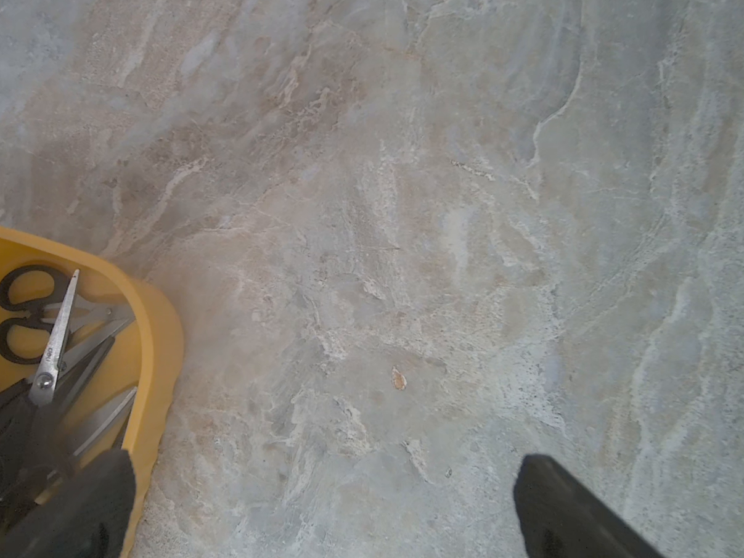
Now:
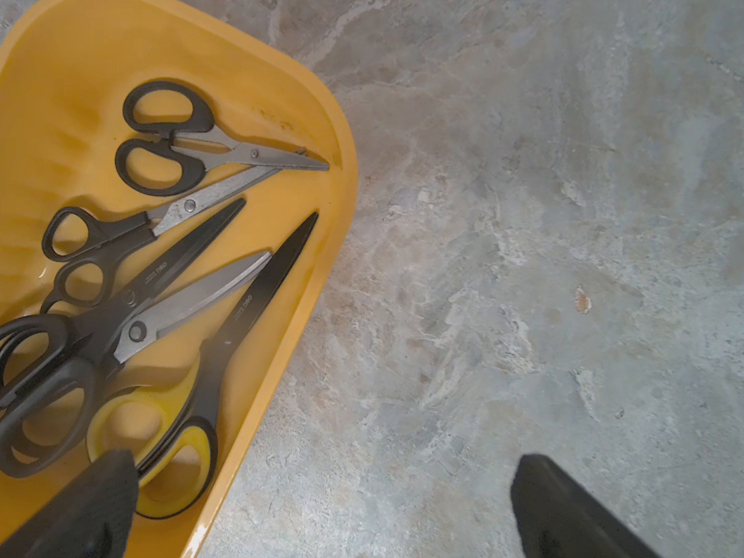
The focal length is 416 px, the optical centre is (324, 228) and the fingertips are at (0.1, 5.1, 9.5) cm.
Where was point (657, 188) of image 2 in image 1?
[437, 272]
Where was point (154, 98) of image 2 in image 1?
[23, 279]
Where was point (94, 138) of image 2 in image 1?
out of view
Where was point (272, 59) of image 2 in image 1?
[88, 262]
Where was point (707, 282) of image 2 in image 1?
[493, 342]
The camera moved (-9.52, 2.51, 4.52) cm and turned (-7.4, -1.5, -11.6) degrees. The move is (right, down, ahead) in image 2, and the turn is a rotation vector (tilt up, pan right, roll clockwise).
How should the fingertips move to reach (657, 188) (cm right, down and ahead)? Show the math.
In image 1: (437, 272)
Lens distortion: small
With the camera's turn undone = (437, 272) rotated by (7.4, 1.5, 11.6) degrees = (442, 241)
Parallax in x = 442 - 657 = -215 px
Pixels from centre = 442 - 324 = 118 px
Depth = (focal length · move right - pixels from centre · move ahead) / parallax = (416 · (-9.52) - 118 · 4.52) / (-215) = (-3960.32 - 533.36) / (-215) = -4493.68 / (-215) = 20.9 cm
Right of the camera = (x - centre x) · depth / focal length = (657 - 324) · 20.9 / 416 = 16.7 cm
Down from the camera = (y - centre y) · depth / focal length = (188 - 228) · 20.9 / 416 = -2.0 cm
From the fingertips = (right, down, depth) - fingertips = (16.7, -2.0, 20.9) - (0.1, 5.1, 9.5) = (16.6, -7.1, 11.4) cm
If I closed now, would that point be between the fingertips? no
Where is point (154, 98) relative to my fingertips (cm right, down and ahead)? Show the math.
In image 1: (23, 279)
Lens distortion: small
With the camera's turn undone = (23, 279) rotated by (7.4, 1.5, 11.6) degrees = (40, 166)
Parallax in x = 40 - 154 = -114 px
Pixels from centre = 40 - 324 = -284 px
Depth = (focal length · move right - pixels from centre · move ahead) / parallax = (416 · (-9.52) - (-284) · 4.52) / (-114) = (-3960.32 - (-1283.68)) / (-114) = -2676.64 / (-114) = 23.5 cm
Right of the camera ≈ -9.6 cm
Down from the camera ≈ -6.9 cm
From the fingertips = (right, down, depth) - fingertips = (-9.6, -6.9, 23.5) - (0.1, 5.1, 9.5) = (-9.7, -12.0, 14.0) cm
If I closed now, would that point be between the fingertips? no
